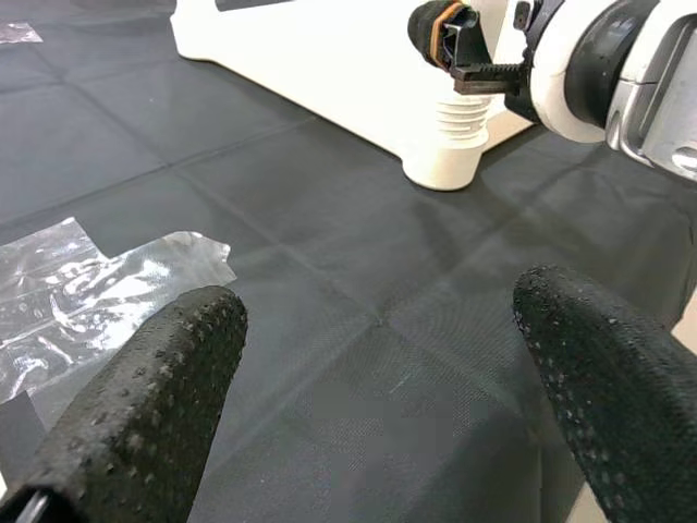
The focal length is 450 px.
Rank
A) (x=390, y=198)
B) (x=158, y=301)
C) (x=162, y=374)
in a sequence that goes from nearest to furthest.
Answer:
(x=162, y=374)
(x=158, y=301)
(x=390, y=198)

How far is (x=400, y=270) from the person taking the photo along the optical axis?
0.754 feet

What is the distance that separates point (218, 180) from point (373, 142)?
120 millimetres

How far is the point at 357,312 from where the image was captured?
0.676ft

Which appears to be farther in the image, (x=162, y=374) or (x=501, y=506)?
(x=501, y=506)

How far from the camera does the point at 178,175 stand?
28.0 centimetres

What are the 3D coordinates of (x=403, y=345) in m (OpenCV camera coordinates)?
(0.022, 0.036, 0.193)

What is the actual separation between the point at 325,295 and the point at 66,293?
4.64 inches

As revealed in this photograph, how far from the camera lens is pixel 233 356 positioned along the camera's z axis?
0.093m

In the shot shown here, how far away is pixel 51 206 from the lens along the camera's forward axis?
9.76 inches

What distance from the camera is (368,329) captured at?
7.81 inches

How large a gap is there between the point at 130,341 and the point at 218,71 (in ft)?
1.337

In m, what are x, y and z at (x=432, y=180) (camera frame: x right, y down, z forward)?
(0.052, -0.053, 0.285)

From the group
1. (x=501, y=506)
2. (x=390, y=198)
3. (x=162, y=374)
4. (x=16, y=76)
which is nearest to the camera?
(x=162, y=374)

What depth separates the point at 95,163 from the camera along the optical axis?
0.283m

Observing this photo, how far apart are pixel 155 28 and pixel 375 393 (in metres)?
0.514

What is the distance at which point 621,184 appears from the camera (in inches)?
12.41

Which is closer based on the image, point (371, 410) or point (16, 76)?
point (371, 410)

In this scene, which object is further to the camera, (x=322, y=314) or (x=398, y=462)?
(x=322, y=314)

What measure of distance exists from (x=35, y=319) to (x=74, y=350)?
2.7cm

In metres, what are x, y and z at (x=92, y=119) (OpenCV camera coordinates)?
(-0.195, -0.107, 0.328)

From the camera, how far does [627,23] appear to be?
0.503 ft

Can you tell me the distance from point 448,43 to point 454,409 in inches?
6.91
